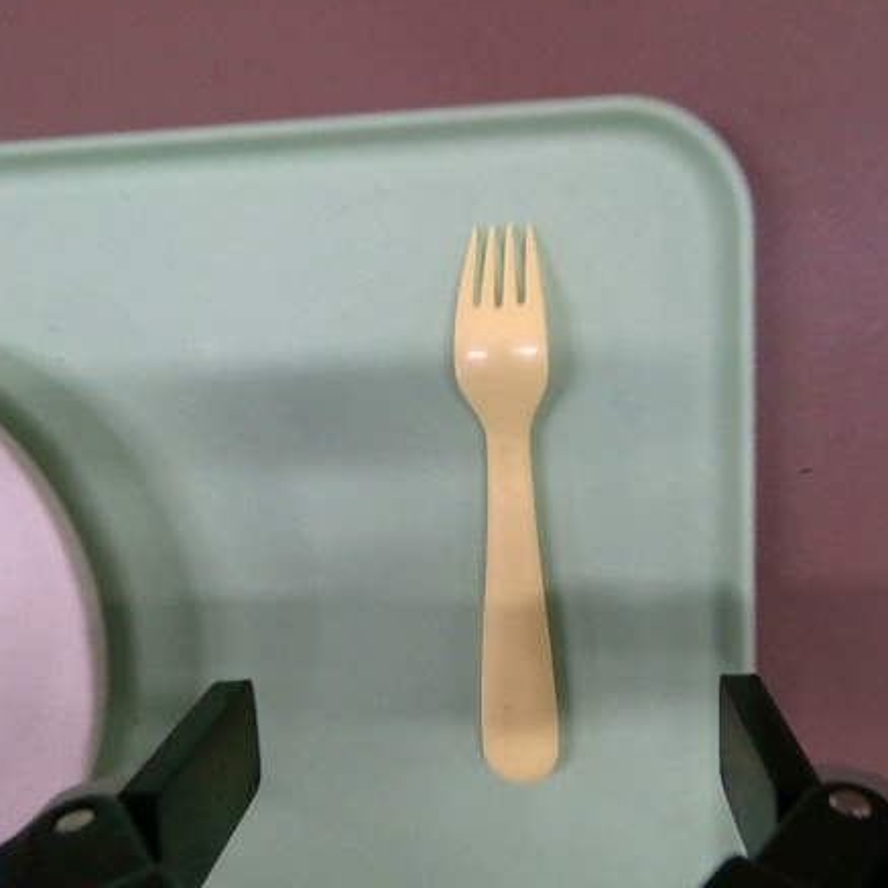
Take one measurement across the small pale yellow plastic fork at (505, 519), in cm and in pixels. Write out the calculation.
Physical size ≈ 15.6 cm
Opposite edges: (498, 226), (513, 779)
Apparent size = √((513 − 498)² + (779 − 226)²) = 553 px
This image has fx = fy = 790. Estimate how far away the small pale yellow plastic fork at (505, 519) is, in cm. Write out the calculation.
Depth = focal length × physical size / apparent size = 790 × 15.6 / 553 = 22.3 cm
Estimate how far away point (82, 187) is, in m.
0.24
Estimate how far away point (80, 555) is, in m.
0.24
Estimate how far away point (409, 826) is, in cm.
23.7
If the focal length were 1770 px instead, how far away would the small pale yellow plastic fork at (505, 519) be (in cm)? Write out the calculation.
Depth = focal length × physical size / apparent size = 1770 × 15.6 / 553 = 49.9 cm
